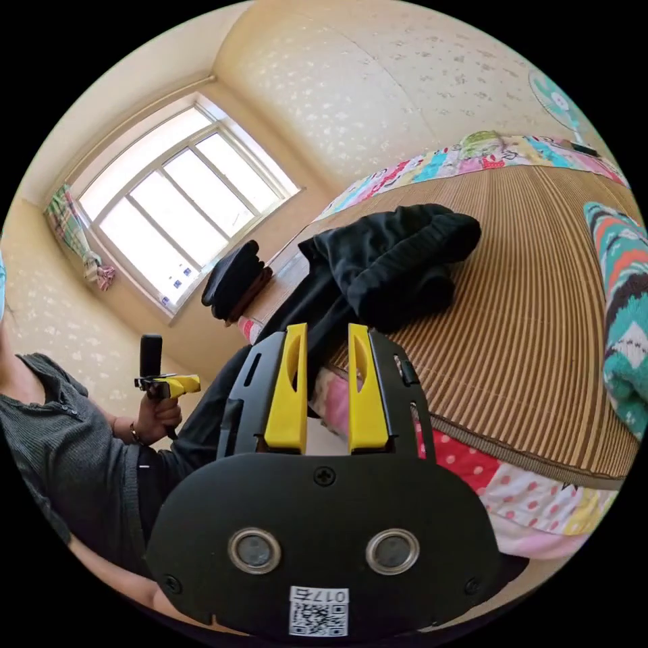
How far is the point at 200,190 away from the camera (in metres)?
1.44

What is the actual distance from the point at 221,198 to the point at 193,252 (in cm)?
67.6

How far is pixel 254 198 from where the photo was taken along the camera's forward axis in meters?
1.76

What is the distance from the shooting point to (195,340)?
164.5 cm

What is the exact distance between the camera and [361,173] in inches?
56.80

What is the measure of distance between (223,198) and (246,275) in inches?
60.14

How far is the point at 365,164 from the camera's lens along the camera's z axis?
133.6cm

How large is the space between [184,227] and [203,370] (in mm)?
1539

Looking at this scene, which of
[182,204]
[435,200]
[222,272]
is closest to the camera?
[435,200]

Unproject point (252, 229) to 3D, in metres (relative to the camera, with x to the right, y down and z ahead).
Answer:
(-0.718, -1.016, 1.670)

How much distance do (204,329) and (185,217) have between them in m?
1.21

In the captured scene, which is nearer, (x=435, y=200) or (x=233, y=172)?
(x=435, y=200)

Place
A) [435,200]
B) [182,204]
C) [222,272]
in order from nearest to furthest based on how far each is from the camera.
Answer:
[435,200]
[222,272]
[182,204]

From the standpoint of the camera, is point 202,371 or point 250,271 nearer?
point 250,271

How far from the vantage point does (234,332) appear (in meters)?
1.85

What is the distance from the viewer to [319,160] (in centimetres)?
156.4

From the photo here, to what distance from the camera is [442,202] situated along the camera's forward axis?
41.8 centimetres

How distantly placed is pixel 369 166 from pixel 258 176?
4.195ft

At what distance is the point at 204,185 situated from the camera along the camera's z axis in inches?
57.09

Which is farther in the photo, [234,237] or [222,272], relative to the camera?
[234,237]

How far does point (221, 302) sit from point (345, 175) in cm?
179.3

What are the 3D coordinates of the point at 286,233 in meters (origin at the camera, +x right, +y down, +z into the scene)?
(-0.399, -1.030, 1.837)

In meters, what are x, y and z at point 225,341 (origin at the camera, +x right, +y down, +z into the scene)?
(-1.036, 0.121, 1.820)
